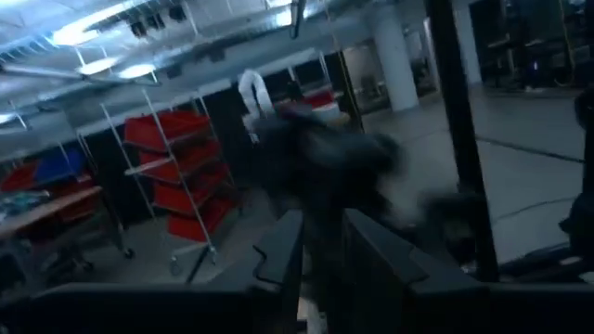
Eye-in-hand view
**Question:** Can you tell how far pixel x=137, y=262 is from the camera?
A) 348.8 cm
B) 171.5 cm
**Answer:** A

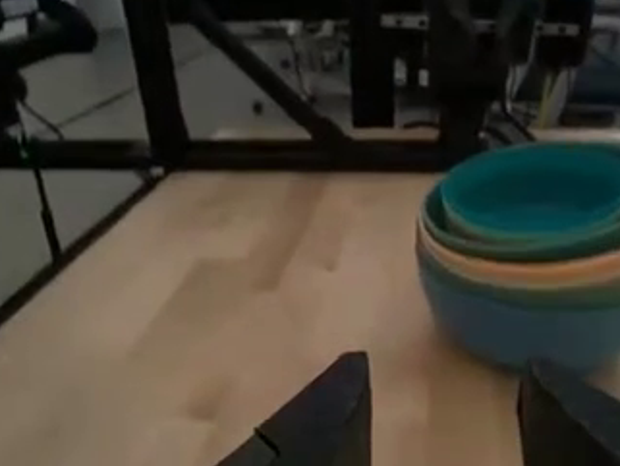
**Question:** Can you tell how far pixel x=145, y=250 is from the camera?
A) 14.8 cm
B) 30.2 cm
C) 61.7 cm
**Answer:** C

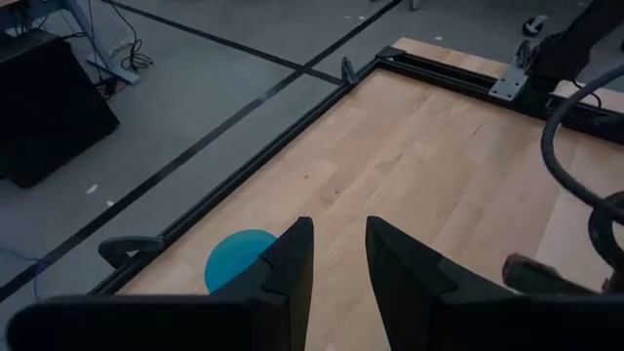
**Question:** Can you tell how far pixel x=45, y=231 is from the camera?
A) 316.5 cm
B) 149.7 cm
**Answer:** B

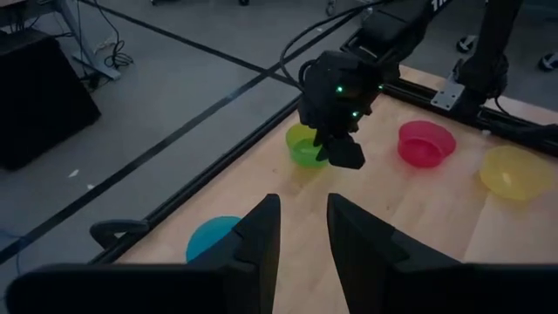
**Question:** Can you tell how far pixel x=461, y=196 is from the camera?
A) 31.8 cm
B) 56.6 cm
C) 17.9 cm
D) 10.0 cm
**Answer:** B

